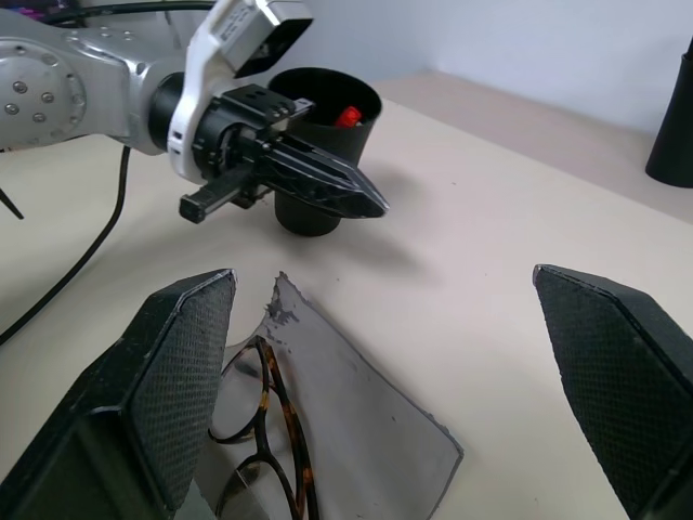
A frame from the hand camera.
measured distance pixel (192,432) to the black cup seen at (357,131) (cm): 24.7
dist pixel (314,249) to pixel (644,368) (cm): 28.6
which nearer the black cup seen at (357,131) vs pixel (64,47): pixel (64,47)
